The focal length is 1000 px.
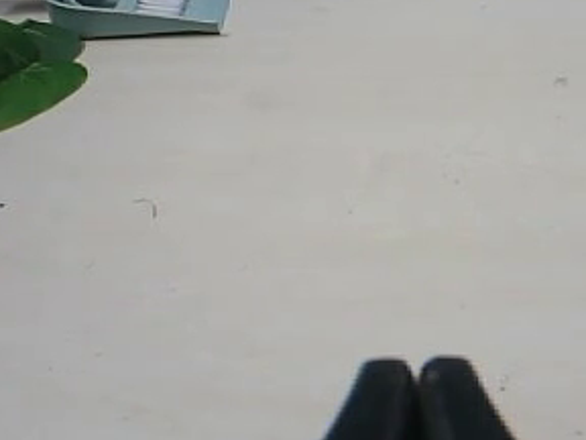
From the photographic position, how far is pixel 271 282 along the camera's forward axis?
0.407 m

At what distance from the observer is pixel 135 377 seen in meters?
0.377

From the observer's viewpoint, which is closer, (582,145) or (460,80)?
(582,145)

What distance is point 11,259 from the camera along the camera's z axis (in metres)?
0.445

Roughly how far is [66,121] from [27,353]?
170mm

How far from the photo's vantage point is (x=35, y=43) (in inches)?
23.18

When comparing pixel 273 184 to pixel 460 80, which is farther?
pixel 460 80

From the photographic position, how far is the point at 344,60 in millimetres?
545

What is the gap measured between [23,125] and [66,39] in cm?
8.4

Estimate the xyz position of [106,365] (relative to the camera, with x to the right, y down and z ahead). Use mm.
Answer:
(-68, 53, 385)

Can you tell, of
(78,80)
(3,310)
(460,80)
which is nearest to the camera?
(3,310)

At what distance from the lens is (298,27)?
583 mm

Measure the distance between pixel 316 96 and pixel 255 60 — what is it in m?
0.057

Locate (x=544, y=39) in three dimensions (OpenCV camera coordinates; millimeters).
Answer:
(136, -98, 530)

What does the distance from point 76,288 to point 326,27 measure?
234mm

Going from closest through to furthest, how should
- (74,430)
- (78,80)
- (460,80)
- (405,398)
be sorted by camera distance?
(405,398) → (74,430) → (460,80) → (78,80)

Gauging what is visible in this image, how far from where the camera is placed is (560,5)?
1.834 feet

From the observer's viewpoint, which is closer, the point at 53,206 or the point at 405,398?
the point at 405,398

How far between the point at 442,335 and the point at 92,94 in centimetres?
26.7

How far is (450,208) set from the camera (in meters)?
0.427

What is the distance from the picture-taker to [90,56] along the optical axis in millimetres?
588

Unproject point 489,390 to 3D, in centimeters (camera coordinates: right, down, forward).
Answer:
(6.8, 5.9, 34.5)

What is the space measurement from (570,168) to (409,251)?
88mm
